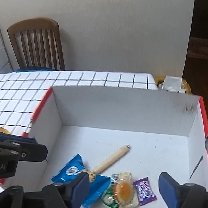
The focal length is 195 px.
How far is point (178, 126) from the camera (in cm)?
35.8
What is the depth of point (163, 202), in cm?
28.8
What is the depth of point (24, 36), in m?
1.030
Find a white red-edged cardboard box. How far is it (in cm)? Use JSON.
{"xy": [118, 110], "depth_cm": 35.0}
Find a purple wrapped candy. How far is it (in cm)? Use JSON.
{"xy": [144, 191], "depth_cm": 29.3}
